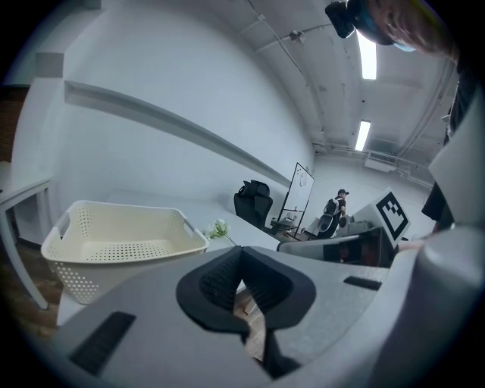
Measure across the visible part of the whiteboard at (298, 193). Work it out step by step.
Physical size: about 86.8 cm
Endpoints: (294, 210), (305, 170)
Apparent size = sqrt((305 - 294)^2 + (210 - 170)^2) = 41 px
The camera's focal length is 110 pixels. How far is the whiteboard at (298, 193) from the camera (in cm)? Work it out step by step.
Depth = focal length * physical size / apparent size = 110 * 86.8 / 41 = 232.9 cm
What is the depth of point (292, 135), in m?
2.295
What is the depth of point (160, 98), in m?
0.660
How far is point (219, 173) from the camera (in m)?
1.452
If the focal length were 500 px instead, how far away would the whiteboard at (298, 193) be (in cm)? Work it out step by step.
Depth = focal length * physical size / apparent size = 500 * 86.8 / 41 = 1058.5 cm
